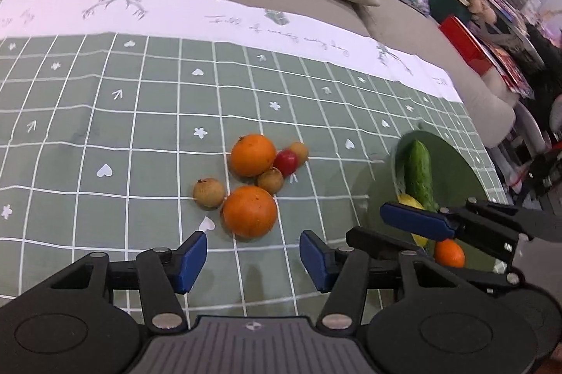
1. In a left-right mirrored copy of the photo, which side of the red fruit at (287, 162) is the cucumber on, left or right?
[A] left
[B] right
[A]
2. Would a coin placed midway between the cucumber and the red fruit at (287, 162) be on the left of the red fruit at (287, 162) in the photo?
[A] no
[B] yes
[A]
